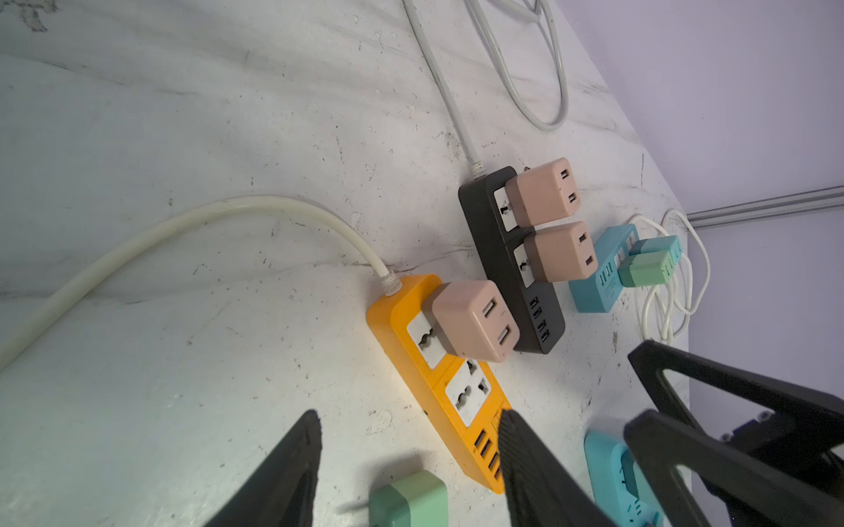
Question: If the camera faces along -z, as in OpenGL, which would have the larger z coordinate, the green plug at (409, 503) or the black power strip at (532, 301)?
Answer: The green plug

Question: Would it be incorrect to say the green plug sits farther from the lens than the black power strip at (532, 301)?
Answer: Yes

